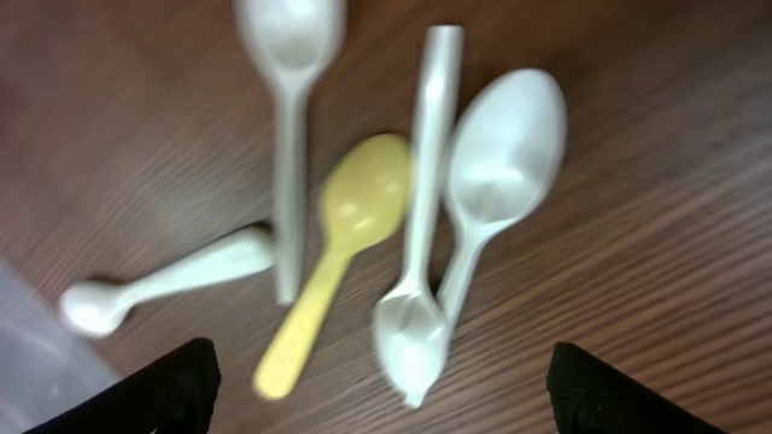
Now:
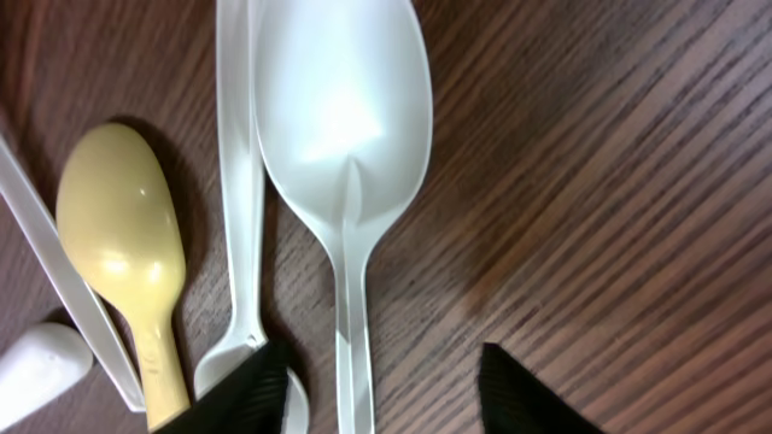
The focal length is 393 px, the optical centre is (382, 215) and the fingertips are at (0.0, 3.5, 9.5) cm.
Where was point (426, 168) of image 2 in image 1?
[538, 199]
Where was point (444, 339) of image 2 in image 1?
[514, 308]
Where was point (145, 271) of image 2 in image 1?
[361, 220]
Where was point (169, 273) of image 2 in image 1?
[377, 229]
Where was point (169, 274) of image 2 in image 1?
[376, 230]
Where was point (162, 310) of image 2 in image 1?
[352, 245]
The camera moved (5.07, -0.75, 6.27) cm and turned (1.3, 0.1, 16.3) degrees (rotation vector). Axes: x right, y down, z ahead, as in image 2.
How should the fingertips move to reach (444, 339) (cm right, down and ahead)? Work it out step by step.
Match in image 1: (514, 308)
Lens distortion: small
Without the rotation = (514, 308) rotated by (-1.3, -0.1, -16.3) degrees = (536, 276)
Shift in x = 536 - 444 = 92 px
Pixels from centre = 536 - 382 = 154 px
Depth = (focal length · move right - pixels from centre · move ahead) / shift = (393 · 5.07 - 154 · 6.27) / 92 = (1992.51 - 965.58) / 92 = 1026.93 / 92 = 11.2 cm
Right of the camera = (x - centre x) · depth / focal length = (444 - 382) · 11.2 / 393 = 1.8 cm
Down from the camera = (y - centre y) · depth / focal length = (339 - 215) · 11.2 / 393 = 3.5 cm
From the fingertips = (right, down, depth) - fingertips = (1.8, 3.5, 11.2) - (0.0, 3.5, 9.5) = (1.8, 0.0, 1.7) cm
Is that point where the fingertips would close? maybe
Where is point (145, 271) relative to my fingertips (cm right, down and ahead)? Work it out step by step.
Match in image 1: (361, 220)
Lens distortion: small
Without the rotation = (361, 220) rotated by (-1.3, -0.1, -16.3) degrees = (364, 235)
Shift in x = 364 - 145 = 219 px
Pixels from centre = 364 - 382 = -18 px
Depth = (focal length · move right - pixels from centre · move ahead) / shift = (393 · 5.07 - (-18) · 6.27) / 219 = (1992.51 - (-112.86)) / 219 = 2105.37 / 219 = 9.6 cm
Right of the camera = (x - centre x) · depth / focal length = (145 - 382) · 9.6 / 393 = -5.8 cm
Down from the camera = (y - centre y) · depth / focal length = (271 - 215) · 9.6 / 393 = 1.4 cm
From the fingertips = (right, down, depth) - fingertips = (-5.8, 1.4, 9.6) - (0.0, 3.5, 9.5) = (-5.8, -2.1, 0.1) cm
Is that point where the fingertips would close? no
